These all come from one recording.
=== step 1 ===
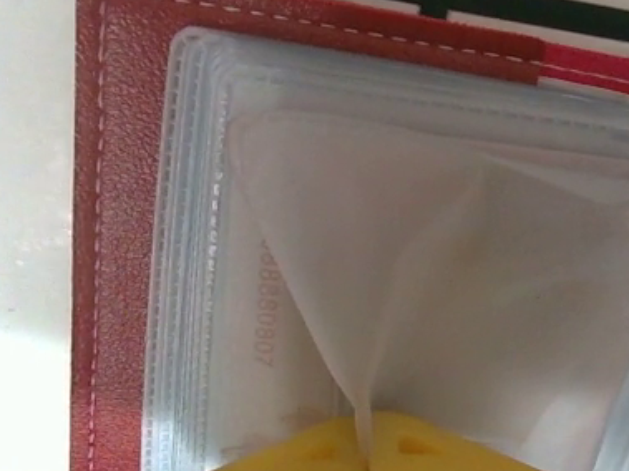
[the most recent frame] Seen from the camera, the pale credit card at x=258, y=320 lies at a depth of 9.3 cm.
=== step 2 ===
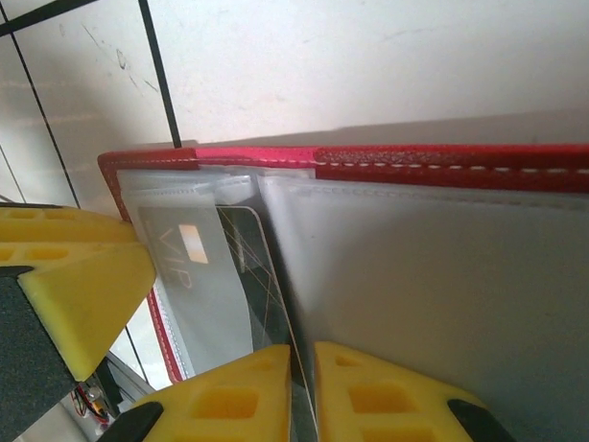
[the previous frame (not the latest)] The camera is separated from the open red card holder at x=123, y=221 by 9.4 cm.
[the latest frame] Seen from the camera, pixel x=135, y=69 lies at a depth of 10.5 cm.
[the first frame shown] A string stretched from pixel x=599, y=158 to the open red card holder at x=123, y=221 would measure 6.5 cm.
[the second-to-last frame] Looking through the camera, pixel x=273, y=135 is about 8.2 cm away.
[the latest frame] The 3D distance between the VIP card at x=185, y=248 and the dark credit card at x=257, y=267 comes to 3.1 cm.
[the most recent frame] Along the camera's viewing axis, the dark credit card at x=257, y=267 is 9.1 cm out.
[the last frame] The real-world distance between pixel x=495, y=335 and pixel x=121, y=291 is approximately 10.3 cm.
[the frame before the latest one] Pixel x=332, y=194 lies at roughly 8.3 cm from the camera.
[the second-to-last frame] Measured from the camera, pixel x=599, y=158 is 7.9 cm away.
